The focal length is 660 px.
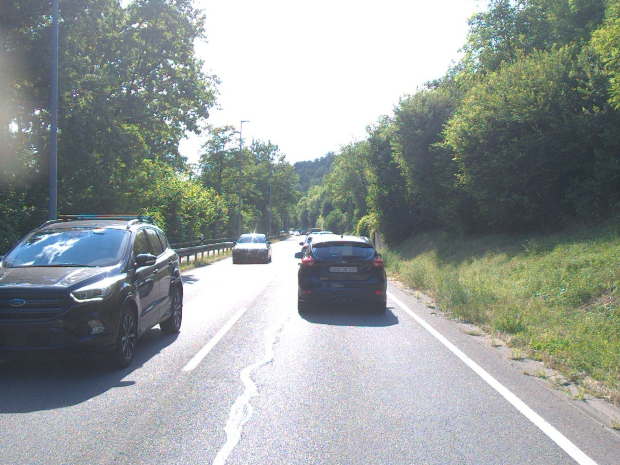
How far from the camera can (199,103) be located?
32.3 meters

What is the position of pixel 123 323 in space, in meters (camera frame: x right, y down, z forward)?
(-2.57, 1.19, 9.14)

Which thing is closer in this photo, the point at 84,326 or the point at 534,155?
the point at 84,326

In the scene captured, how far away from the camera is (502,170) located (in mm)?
21294

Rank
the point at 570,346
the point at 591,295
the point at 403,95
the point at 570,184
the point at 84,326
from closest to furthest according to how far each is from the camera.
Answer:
the point at 570,346
the point at 84,326
the point at 591,295
the point at 570,184
the point at 403,95

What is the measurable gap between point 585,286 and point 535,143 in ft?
29.0

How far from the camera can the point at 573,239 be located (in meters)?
16.8

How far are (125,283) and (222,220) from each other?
178ft

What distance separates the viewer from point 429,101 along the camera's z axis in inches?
1148

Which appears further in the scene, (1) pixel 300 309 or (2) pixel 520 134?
(2) pixel 520 134

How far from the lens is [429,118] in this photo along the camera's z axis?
28369mm

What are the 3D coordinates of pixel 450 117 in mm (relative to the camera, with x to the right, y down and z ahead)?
(6219, -4816, 28726)

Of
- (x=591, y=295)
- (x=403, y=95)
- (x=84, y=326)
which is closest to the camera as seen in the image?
(x=84, y=326)

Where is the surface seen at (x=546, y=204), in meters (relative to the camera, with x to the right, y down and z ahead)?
(7.81, -0.90, 21.48)

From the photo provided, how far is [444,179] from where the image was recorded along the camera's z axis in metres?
27.0

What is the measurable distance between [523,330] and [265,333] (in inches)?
152

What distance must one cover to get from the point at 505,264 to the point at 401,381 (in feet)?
38.5

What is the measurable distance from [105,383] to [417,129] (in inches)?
968

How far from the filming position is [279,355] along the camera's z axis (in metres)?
8.34

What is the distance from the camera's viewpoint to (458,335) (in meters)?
9.85

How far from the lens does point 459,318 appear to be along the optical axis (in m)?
12.0

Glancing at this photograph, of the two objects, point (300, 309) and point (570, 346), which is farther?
point (300, 309)

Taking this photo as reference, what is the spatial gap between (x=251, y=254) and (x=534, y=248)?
19.1m
